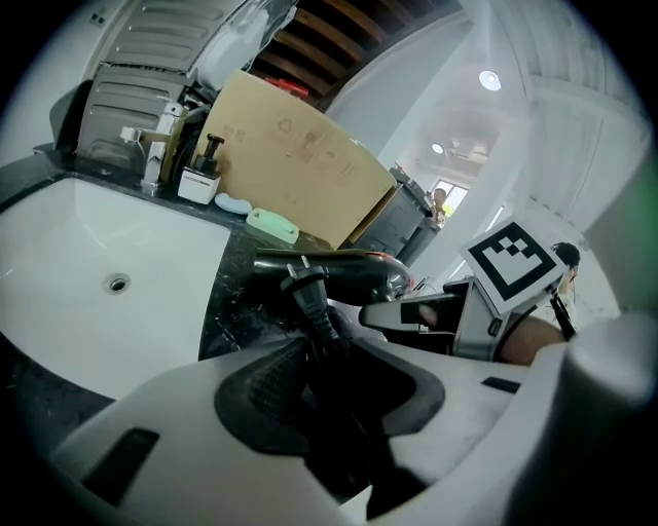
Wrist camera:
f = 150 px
What depth does the camera see the point at (x=207, y=243) at?
approx. 19.6 cm
Any idea how far the point at (x=444, y=179) is from the point at (x=208, y=144)?
approx. 616.2 cm
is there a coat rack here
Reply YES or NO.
NO
